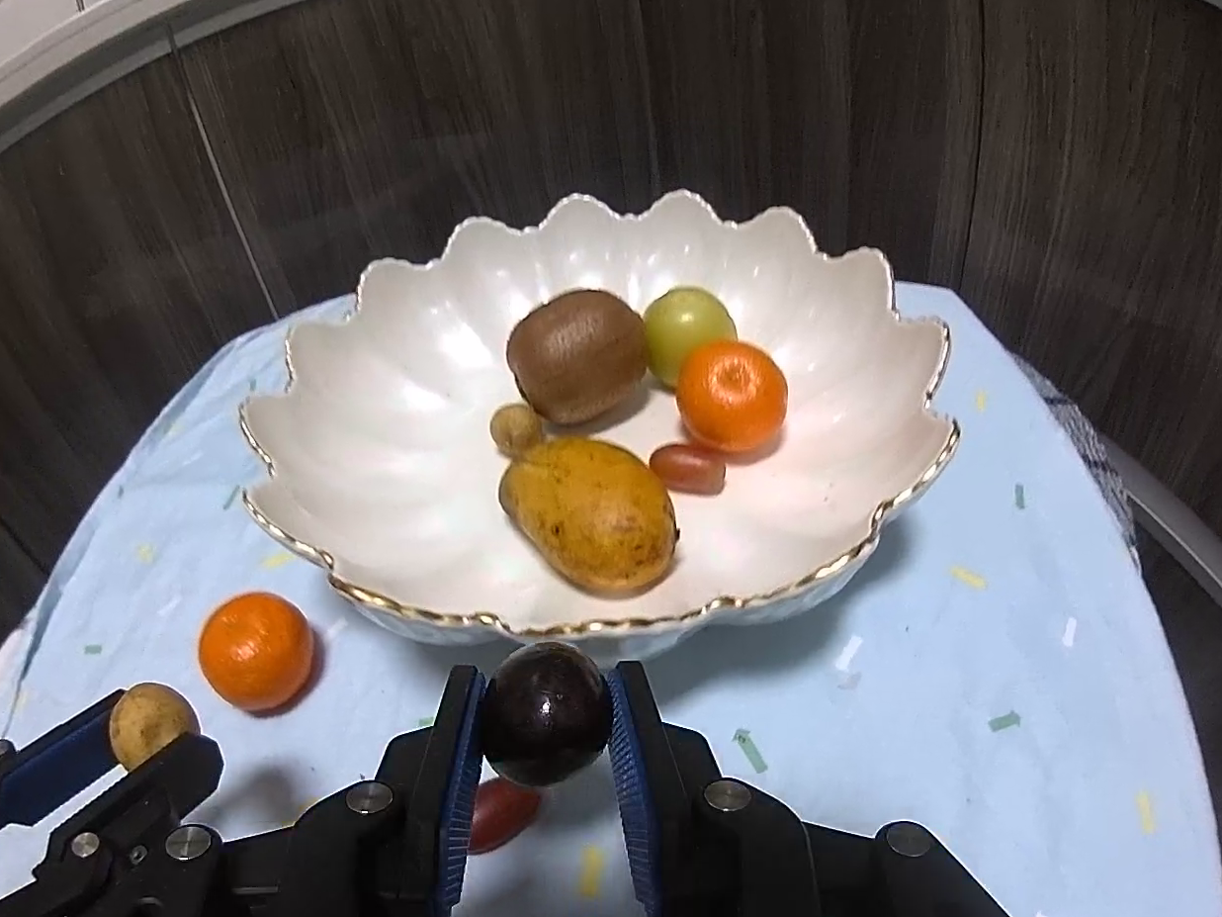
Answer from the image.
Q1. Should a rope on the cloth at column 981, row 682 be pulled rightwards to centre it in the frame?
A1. No

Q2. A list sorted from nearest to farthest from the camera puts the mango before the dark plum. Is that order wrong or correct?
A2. Wrong

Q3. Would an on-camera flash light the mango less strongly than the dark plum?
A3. Yes

